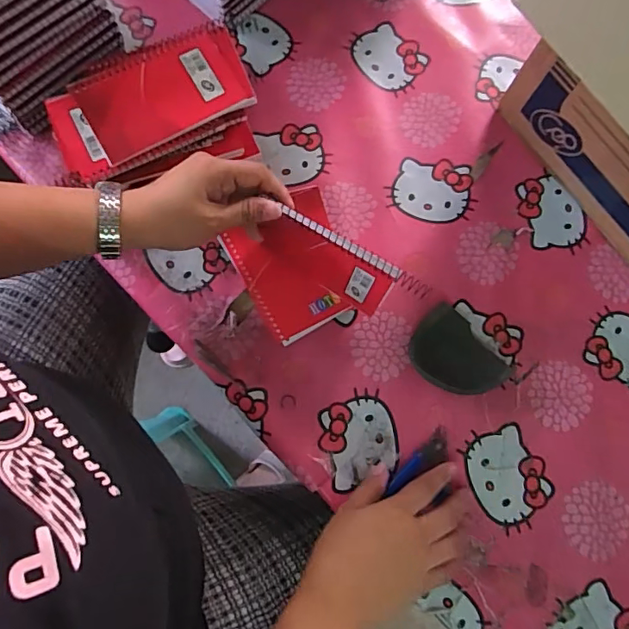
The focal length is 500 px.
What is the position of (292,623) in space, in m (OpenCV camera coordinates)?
(-0.015, 0.214, 0.347)

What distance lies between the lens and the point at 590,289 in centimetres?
51.5

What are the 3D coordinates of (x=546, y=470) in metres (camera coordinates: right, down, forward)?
(0.215, 0.145, 0.465)

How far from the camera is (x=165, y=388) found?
114.9 centimetres

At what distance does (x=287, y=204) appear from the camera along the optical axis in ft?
1.358

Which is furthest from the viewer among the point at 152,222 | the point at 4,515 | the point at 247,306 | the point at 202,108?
the point at 247,306

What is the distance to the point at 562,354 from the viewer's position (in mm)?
495

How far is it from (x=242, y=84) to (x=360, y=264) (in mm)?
196

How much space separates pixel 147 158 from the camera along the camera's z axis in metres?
0.437

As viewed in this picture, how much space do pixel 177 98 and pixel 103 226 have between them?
14.3cm

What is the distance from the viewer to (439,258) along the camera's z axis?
20.14 inches

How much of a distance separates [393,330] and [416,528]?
0.180m

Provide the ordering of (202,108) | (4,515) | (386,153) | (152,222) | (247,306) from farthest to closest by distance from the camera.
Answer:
(386,153) > (247,306) > (202,108) > (152,222) > (4,515)

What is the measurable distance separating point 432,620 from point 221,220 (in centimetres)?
102.1

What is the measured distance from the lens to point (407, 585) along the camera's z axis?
1.247 feet

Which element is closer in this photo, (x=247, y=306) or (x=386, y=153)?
(x=247, y=306)

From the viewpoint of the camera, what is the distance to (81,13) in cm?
45.0

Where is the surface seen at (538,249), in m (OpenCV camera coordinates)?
(0.232, -0.068, 0.521)

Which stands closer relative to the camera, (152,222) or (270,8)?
(152,222)

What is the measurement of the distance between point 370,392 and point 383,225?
0.565 ft

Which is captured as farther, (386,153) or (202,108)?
(386,153)

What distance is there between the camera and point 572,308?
0.508m

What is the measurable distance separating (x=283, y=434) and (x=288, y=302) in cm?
12.3
